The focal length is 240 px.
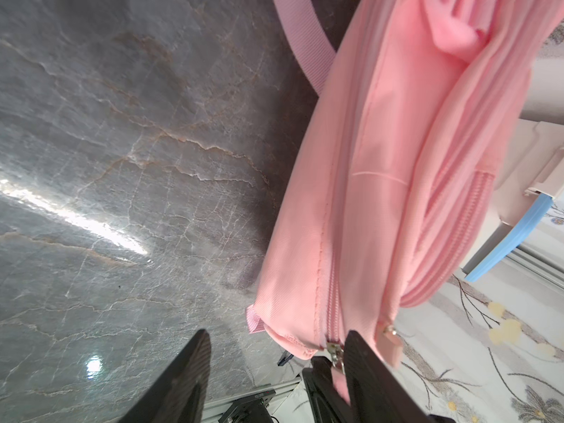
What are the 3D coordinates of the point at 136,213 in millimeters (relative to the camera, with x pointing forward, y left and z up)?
(150, 94, -1)

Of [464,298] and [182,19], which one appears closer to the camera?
[182,19]

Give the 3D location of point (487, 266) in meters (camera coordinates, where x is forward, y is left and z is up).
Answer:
(0.504, -0.422, -0.105)

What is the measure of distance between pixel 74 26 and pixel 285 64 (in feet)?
0.378

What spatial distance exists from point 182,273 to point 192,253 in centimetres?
2.1

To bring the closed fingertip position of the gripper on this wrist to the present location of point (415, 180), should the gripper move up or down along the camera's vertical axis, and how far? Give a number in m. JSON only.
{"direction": "up", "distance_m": 0.063}

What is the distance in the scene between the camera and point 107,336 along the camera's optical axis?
18.6 centimetres

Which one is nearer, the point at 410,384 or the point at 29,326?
the point at 29,326

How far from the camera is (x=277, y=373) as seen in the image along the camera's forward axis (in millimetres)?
603

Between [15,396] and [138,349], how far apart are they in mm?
78

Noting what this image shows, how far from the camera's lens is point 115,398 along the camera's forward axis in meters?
0.231

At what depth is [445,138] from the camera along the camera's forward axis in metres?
0.104

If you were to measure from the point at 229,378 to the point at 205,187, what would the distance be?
1.190 ft

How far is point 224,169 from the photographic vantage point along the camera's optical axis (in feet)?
0.577

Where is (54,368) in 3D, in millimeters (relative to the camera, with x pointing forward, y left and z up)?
(168, 168, -108)

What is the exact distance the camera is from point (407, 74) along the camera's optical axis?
3.97 inches

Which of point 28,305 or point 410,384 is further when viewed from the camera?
point 410,384

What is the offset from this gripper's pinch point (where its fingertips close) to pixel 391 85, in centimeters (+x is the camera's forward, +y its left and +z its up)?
(0.5, -4.9, 9.9)

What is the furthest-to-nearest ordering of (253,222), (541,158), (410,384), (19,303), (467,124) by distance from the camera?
(410,384) > (541,158) > (253,222) > (19,303) > (467,124)

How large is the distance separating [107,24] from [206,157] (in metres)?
0.078

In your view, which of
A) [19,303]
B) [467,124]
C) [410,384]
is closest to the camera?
[467,124]

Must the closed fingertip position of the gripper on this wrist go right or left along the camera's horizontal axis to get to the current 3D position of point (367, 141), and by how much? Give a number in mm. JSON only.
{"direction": "right", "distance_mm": 41}

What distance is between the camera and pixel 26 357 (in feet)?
0.495

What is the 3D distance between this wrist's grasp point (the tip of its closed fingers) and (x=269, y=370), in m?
0.524

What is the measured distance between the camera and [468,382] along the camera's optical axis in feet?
2.193

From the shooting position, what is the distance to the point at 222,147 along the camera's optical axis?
0.543 feet

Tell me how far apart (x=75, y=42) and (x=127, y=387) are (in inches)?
11.14
